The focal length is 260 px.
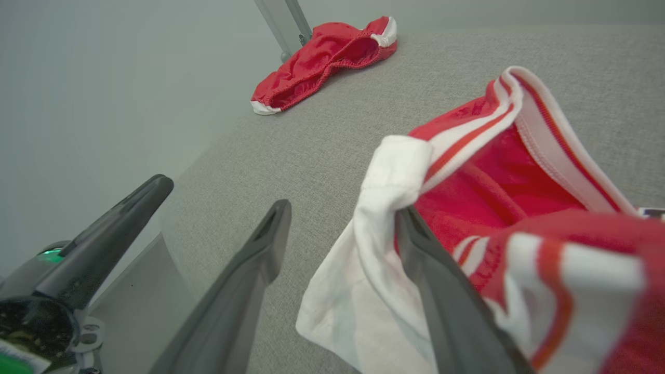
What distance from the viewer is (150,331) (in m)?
0.59

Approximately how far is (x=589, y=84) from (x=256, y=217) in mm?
321

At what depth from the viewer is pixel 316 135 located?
0.31m

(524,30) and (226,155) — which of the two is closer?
(524,30)

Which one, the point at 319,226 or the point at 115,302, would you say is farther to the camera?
the point at 115,302

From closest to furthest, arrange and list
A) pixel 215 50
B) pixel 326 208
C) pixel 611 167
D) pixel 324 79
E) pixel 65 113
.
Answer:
pixel 611 167 < pixel 326 208 < pixel 324 79 < pixel 65 113 < pixel 215 50

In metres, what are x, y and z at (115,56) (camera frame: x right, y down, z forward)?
(-0.509, -0.307, 0.577)

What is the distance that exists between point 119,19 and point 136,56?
8.1cm

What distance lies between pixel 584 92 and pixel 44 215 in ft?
3.09

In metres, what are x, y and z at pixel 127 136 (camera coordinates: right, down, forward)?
(-0.520, -0.126, 0.634)

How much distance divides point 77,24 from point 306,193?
0.69m

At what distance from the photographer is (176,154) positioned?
71.7cm

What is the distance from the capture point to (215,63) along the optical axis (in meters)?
0.73

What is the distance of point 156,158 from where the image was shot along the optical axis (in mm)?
689

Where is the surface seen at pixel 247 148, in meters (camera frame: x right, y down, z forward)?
(-0.123, -0.055, 0.369)

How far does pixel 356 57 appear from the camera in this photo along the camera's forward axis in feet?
1.18

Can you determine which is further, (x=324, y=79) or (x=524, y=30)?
(x=324, y=79)

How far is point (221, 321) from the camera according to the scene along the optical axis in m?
0.06

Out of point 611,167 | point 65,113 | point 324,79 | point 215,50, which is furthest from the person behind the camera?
point 215,50

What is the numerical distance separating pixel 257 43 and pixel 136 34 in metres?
0.33

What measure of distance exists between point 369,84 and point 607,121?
0.23 meters

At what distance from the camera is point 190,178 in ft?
1.32

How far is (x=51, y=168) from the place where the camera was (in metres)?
0.55
